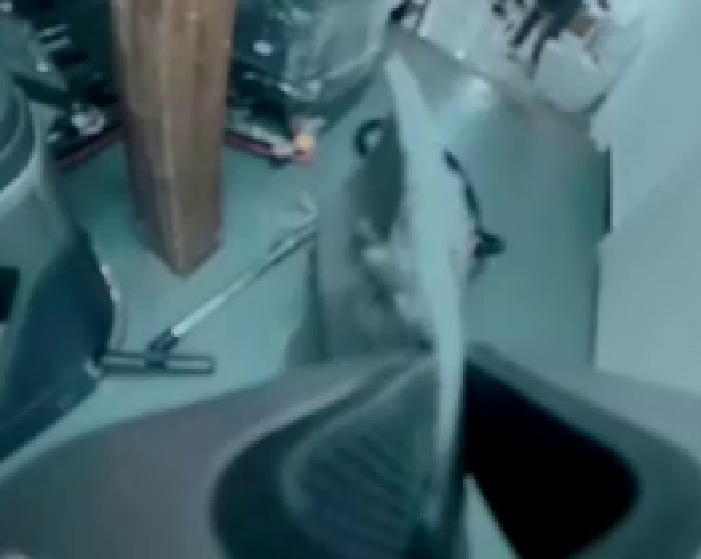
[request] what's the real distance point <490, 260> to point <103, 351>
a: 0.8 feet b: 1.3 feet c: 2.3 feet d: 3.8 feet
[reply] d
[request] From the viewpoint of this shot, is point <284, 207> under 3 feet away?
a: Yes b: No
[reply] b
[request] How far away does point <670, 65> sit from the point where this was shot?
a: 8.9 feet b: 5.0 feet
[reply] b
